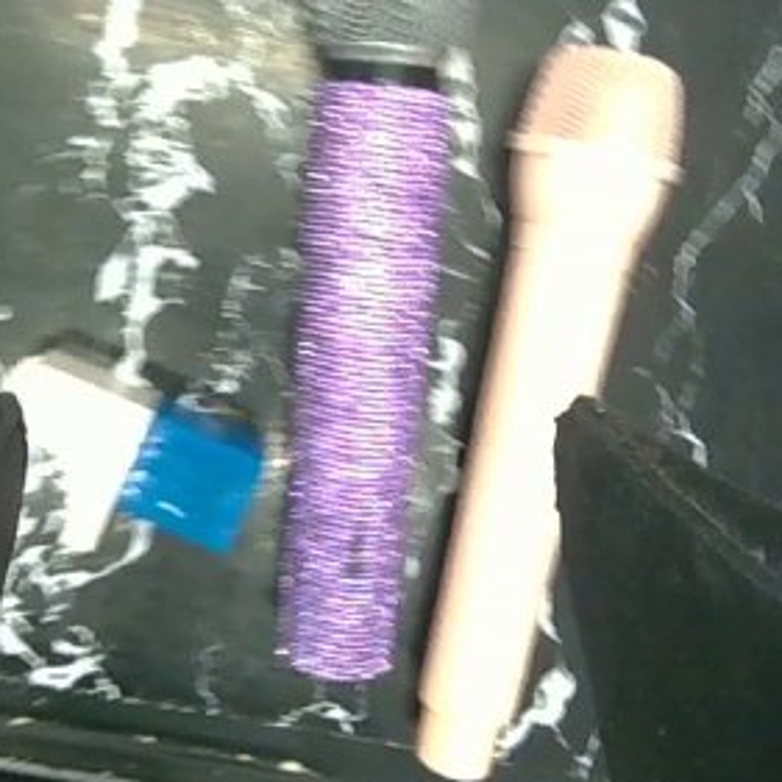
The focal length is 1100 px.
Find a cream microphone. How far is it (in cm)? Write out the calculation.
Location: (602, 129)
Endpoints: (499, 736), (611, 49)
Size in pixels = √((611 - 499)² + (736 - 49)²) = 696 px
Actual size ≈ 22.0 cm
Distance from the camera = focal length × actual size / size in pixels = 1100 × 22.0 / 696 = 34.8 cm
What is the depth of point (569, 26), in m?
0.36
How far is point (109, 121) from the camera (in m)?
0.35
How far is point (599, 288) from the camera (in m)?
0.33
